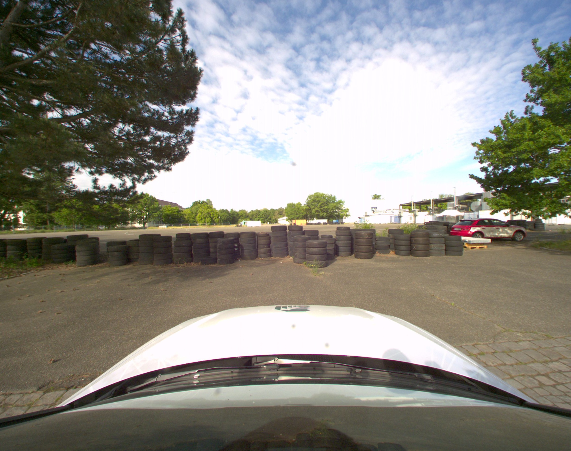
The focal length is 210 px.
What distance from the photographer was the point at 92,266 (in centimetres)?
827

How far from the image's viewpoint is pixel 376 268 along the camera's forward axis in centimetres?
655

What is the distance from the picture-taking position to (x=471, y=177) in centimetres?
1140

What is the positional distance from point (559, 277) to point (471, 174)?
786 cm

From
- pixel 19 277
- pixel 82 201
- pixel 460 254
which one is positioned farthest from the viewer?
pixel 82 201

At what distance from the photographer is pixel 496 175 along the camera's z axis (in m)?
10.6

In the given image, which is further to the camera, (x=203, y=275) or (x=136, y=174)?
(x=136, y=174)

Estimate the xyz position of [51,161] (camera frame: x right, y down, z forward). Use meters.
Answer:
(-4.61, -1.20, 4.14)

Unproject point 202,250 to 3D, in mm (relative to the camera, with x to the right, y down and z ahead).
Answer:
(-3390, 1006, 8316)

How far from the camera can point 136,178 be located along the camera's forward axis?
393 inches

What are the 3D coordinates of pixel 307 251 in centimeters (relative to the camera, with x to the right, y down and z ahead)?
(57, 86, 685)

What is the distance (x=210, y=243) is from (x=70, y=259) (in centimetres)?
611

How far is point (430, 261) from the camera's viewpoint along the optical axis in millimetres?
7466

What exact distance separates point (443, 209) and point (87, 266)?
78707 millimetres

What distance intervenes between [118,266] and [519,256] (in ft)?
49.5

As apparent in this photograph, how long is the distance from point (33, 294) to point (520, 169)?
17.0m

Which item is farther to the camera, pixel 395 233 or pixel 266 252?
pixel 395 233

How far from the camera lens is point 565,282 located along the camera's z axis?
480 cm

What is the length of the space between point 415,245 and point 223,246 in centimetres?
759

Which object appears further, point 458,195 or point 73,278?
point 458,195

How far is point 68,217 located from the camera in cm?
7343

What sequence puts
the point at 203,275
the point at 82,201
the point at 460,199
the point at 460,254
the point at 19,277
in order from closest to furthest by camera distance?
1. the point at 203,275
2. the point at 19,277
3. the point at 460,254
4. the point at 82,201
5. the point at 460,199

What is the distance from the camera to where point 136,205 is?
10.9m
